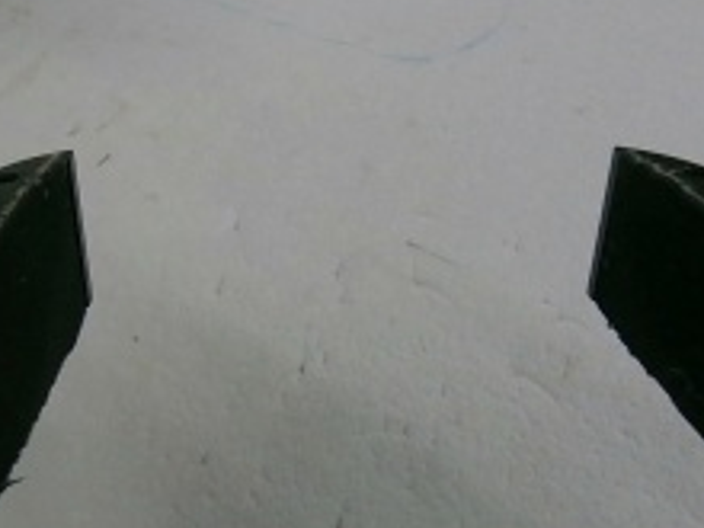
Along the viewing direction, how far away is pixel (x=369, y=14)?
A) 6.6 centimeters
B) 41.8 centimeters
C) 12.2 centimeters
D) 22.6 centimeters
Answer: D) 22.6 centimeters
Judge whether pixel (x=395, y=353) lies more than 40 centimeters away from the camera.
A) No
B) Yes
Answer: A) No
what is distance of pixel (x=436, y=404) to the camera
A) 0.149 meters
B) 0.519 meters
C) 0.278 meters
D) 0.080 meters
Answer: A) 0.149 meters
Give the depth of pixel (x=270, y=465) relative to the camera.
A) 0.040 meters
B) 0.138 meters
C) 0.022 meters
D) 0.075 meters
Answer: B) 0.138 meters
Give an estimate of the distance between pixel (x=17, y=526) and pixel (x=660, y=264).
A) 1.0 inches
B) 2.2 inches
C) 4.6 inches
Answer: C) 4.6 inches
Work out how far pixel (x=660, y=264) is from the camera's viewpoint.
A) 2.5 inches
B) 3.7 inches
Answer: B) 3.7 inches
